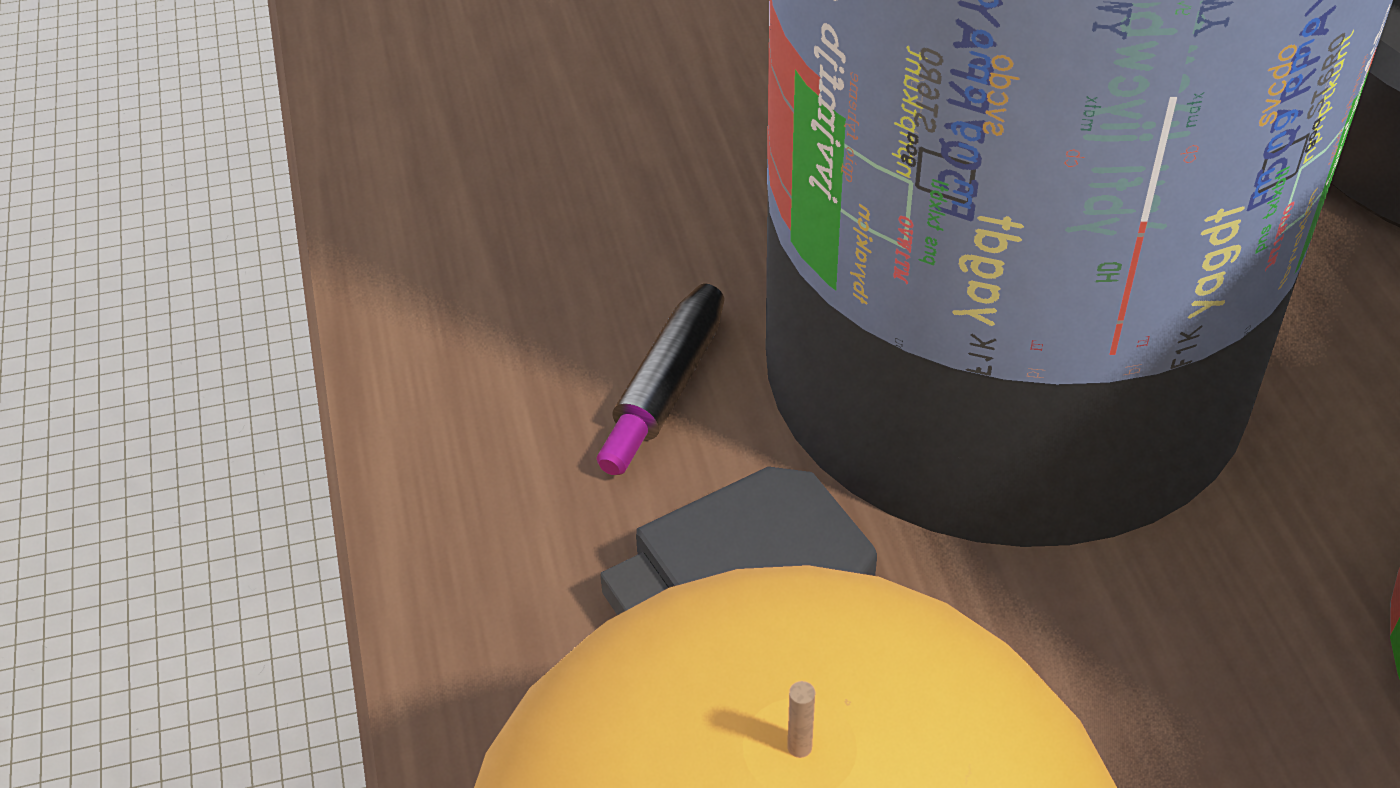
which one closer to camera, the plug at (662, 376) or the point at (756, 50)?
The plug at (662, 376).
Straight-line distance, the point at (280, 650) to the plug at (662, 376)? (Unit: inches)
About 42.9 in.
At what distance from the camera does the point at (280, 650) appear? (Unit: inches)
About 51.5 in.
Work out how far the point at (114, 195) is from the camera's viewpoint. (Unit: inches)
About 66.2 in.
What is the direct line distance between the point at (243, 231) and the point at (114, 195)? (Unit: inches)
About 6.1 in.
Which of the point at (929, 441) or the point at (243, 231) is the shorter distance from the camera?
The point at (929, 441).
Need the farther of the point at (114, 556) and the point at (794, 146) from the camera.
The point at (114, 556).
Tell me the distance between the point at (114, 556) and the point at (929, 441). (Unit: inches)
About 48.7 in.
